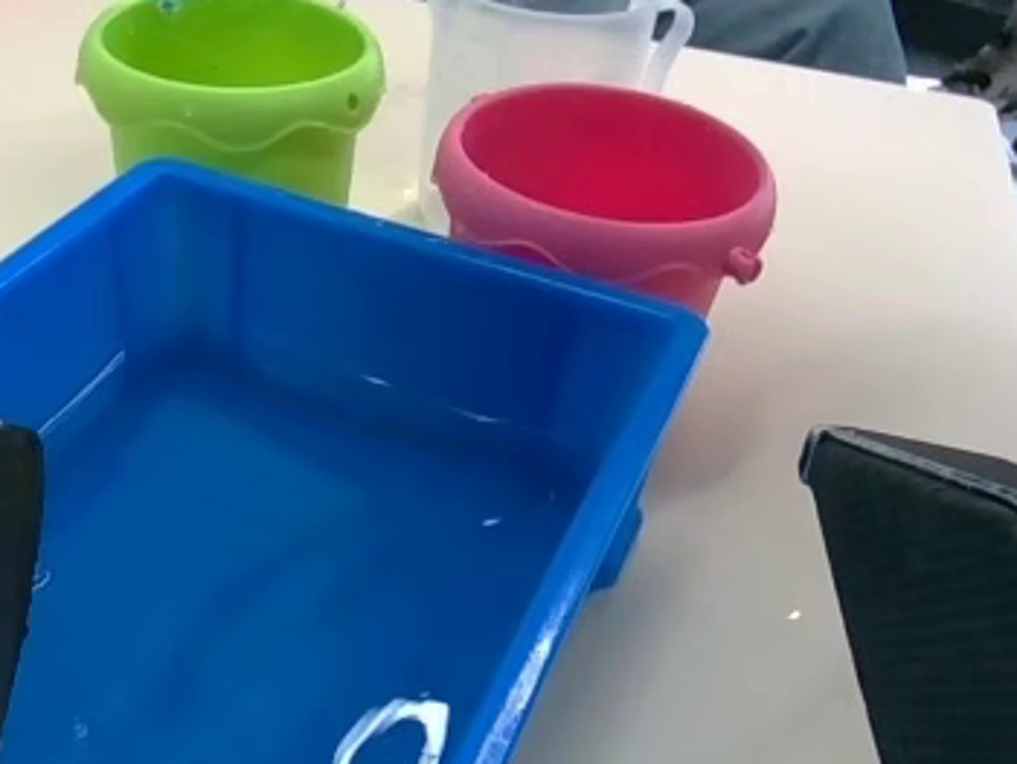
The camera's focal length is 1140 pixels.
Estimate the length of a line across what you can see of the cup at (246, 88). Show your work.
Real size ≈ 11.4 cm
Opposite edges: (80, 66), (377, 106)
Apparent size = √((377 − 80)² + (106 − 66)²) = 300 px
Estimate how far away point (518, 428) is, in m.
0.364
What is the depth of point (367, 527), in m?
0.349
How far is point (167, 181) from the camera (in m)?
0.378
